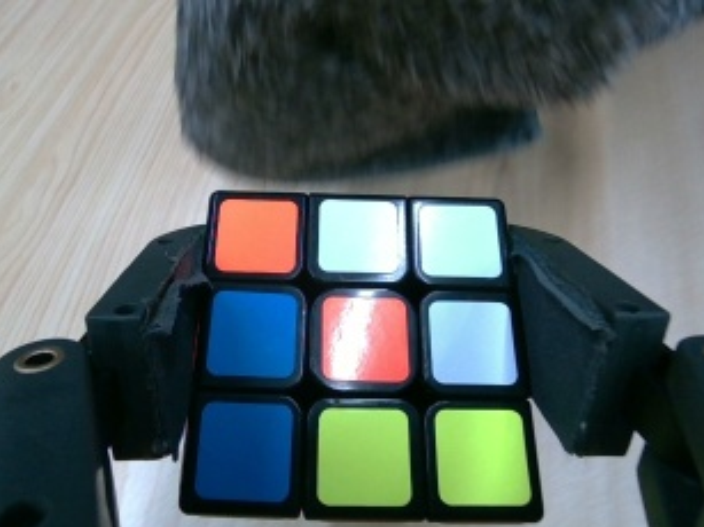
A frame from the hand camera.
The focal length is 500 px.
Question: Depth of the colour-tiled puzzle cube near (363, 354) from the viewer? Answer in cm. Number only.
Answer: 9.0

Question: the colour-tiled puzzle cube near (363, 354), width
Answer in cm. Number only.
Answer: 5.9

